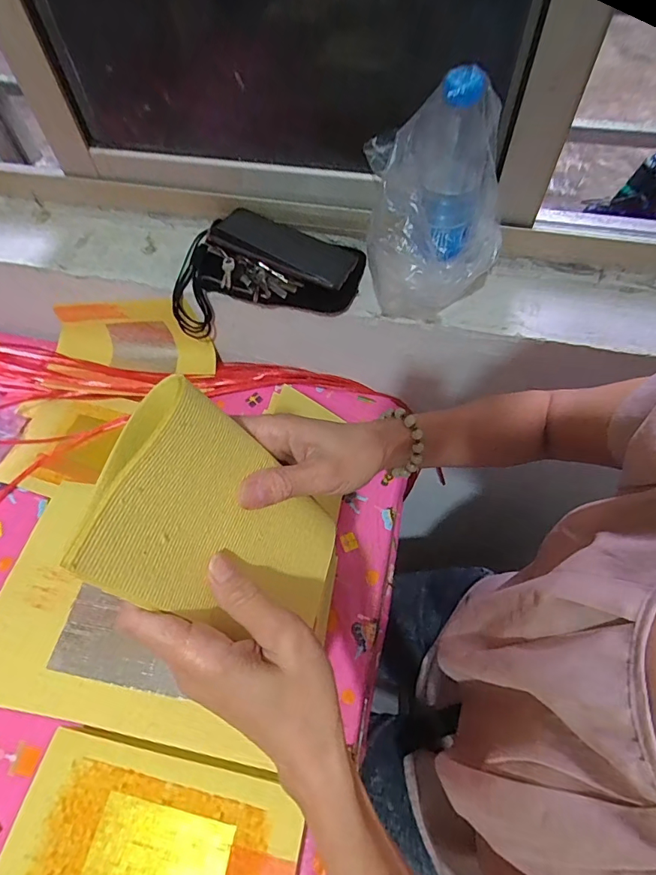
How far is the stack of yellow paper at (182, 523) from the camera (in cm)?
26.7
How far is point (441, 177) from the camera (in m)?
0.392
